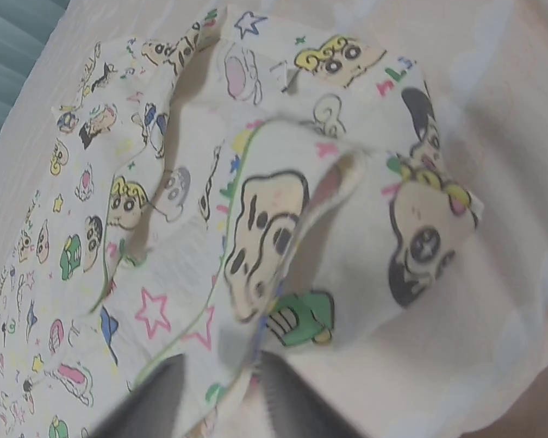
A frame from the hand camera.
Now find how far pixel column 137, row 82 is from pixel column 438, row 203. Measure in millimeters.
265 mm
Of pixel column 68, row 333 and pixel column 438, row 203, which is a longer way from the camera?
pixel column 68, row 333
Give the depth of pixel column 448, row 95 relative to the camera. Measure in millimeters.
116 mm
